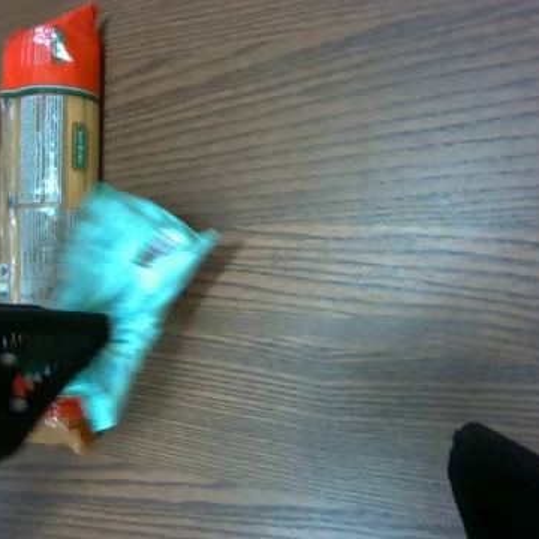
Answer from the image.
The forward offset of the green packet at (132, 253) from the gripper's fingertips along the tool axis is 18.3 cm.
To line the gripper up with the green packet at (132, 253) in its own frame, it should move 5.1 cm left and 3.7 cm down.
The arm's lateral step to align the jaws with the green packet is 5.1 cm left.
